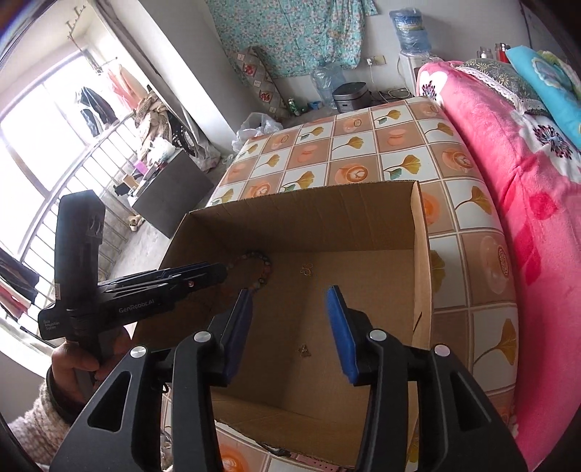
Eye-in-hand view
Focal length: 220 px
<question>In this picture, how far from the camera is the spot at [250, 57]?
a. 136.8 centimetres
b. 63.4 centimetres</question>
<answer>a. 136.8 centimetres</answer>
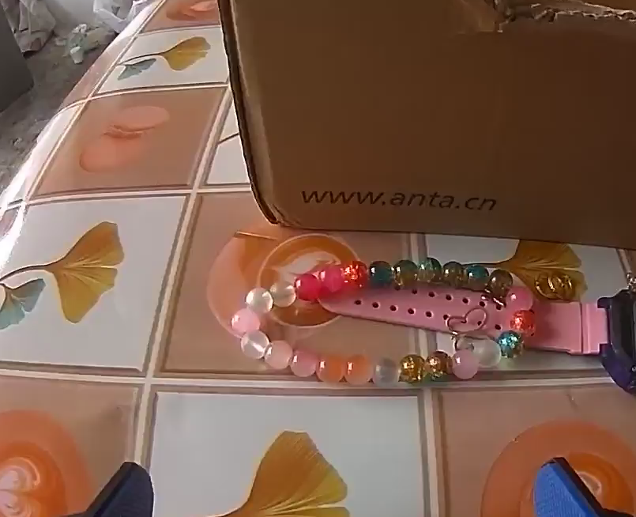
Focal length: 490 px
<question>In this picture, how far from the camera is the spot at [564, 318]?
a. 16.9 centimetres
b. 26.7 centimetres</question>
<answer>a. 16.9 centimetres</answer>
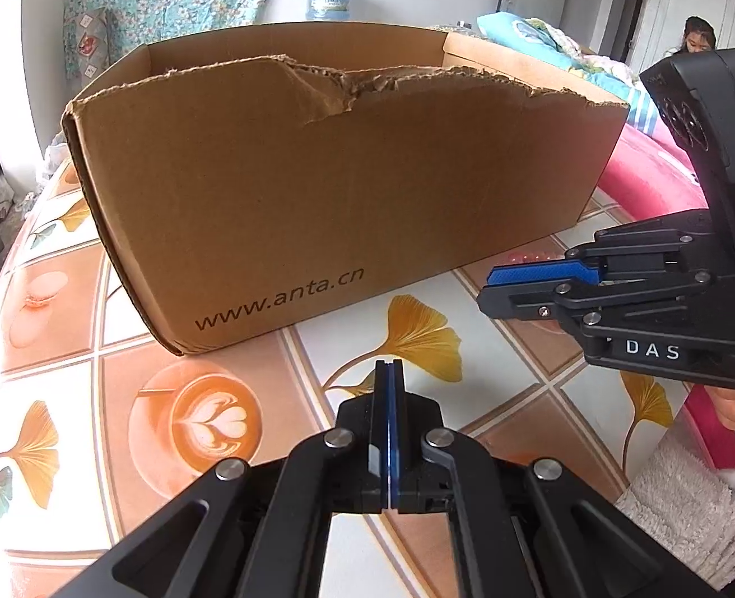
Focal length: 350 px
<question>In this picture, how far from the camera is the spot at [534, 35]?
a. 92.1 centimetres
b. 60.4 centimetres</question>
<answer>b. 60.4 centimetres</answer>
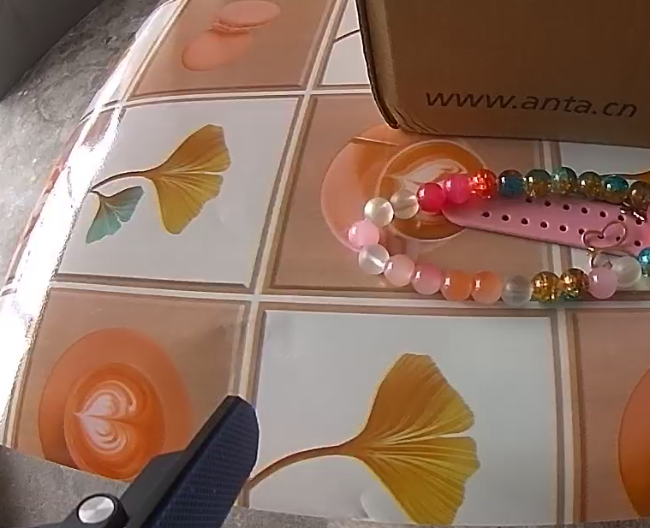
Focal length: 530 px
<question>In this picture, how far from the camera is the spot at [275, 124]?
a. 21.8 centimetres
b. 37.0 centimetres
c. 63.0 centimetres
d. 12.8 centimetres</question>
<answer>a. 21.8 centimetres</answer>
